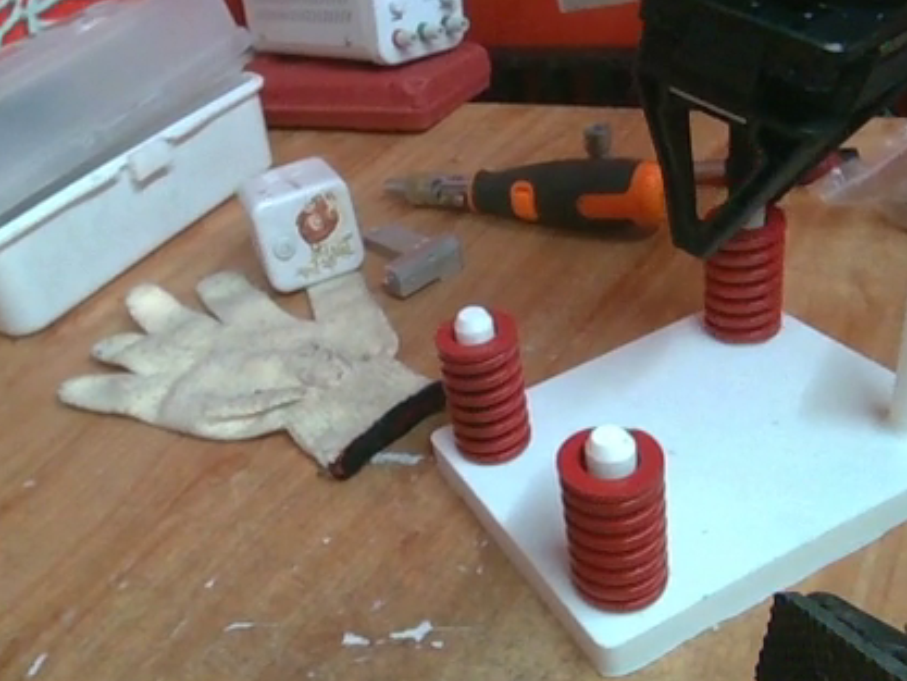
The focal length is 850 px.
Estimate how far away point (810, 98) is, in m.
0.254
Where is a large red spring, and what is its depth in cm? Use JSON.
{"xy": [747, 266], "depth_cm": 32.7}
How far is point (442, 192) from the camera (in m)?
0.531
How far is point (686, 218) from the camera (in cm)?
31.3
